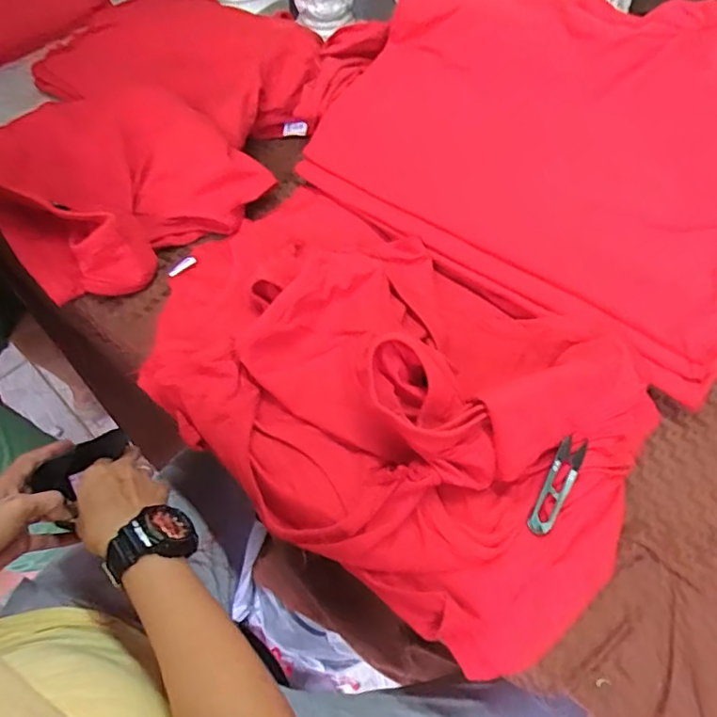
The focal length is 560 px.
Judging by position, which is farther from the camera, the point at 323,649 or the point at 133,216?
the point at 323,649

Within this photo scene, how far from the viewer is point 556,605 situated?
0.47m

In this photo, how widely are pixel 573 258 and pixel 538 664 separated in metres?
0.44

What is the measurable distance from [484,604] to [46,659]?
1.103 feet

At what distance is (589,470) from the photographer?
0.52 meters

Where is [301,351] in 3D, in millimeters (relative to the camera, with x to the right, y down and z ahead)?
(-57, -7, 558)

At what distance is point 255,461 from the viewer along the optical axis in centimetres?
53.0

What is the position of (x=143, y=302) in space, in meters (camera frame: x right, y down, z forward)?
(-0.246, -0.064, 0.640)

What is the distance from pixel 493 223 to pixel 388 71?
0.764 feet

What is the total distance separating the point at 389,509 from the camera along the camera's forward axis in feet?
1.59

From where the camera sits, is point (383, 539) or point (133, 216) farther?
point (133, 216)

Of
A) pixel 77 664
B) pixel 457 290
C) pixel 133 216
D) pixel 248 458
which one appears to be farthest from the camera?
pixel 133 216

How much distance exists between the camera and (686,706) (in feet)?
1.44

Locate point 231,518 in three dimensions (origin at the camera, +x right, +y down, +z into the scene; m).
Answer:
(-0.151, 0.191, 0.666)

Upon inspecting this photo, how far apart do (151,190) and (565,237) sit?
1.671ft

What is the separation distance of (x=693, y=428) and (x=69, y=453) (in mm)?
627

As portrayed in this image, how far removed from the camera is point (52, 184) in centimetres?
69.7

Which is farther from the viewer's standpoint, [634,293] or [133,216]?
[133,216]

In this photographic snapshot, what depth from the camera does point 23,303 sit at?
0.84 m

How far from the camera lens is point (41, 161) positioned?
2.352ft

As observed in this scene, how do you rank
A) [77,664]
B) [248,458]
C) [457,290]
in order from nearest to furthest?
1. [77,664]
2. [248,458]
3. [457,290]

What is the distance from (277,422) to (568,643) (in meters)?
0.32

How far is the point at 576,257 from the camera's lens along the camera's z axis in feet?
2.19
